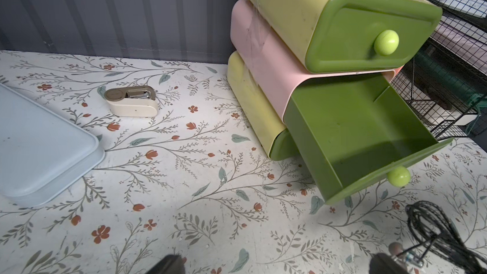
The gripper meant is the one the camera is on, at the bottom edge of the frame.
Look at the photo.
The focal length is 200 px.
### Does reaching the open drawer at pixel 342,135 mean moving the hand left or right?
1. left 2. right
2. right

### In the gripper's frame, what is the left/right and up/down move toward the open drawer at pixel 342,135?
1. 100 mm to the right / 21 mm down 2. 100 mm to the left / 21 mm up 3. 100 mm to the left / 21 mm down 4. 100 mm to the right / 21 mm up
1. 100 mm to the right / 21 mm down

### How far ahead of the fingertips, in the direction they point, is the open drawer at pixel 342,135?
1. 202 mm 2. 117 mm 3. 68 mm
1. 202 mm

